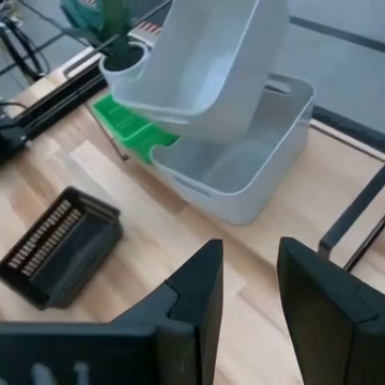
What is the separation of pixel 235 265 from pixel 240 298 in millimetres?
45

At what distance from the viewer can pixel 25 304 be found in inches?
19.97

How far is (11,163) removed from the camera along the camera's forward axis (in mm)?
703

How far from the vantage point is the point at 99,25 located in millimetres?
617

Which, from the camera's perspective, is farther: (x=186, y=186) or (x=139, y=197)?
(x=139, y=197)

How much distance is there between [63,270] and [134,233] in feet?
0.374

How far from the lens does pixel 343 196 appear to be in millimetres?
418

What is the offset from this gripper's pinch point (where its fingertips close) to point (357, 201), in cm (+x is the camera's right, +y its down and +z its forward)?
(11.0, -1.2, 15.3)

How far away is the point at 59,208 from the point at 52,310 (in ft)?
0.492

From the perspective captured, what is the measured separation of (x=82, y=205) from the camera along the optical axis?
0.562 m

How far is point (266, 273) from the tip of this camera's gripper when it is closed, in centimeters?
34.6

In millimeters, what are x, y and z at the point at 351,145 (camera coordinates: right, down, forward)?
(218, -64, 460)

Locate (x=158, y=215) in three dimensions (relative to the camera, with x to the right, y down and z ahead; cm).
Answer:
(-5.1, 3.5, 53.5)

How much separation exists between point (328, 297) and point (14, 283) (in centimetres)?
50.2

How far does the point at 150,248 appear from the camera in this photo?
1.654 ft

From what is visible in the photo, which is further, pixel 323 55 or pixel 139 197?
pixel 323 55

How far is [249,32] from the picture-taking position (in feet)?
1.047

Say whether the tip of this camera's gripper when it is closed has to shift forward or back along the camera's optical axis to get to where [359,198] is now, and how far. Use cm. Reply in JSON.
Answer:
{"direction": "forward", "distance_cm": 15.4}

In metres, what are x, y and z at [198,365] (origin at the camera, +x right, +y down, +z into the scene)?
(0.001, 0.032, 0.064)

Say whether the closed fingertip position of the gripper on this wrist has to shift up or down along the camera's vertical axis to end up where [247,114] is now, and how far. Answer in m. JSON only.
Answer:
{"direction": "up", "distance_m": 0.101}

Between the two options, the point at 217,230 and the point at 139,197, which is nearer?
the point at 217,230

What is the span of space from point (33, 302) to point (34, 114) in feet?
1.497

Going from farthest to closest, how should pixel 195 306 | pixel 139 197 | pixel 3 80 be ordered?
pixel 3 80 → pixel 139 197 → pixel 195 306

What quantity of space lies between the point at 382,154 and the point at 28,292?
1.690ft

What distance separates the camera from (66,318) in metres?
0.476

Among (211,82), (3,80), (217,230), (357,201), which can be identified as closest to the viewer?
(357,201)

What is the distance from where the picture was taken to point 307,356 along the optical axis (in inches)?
3.07
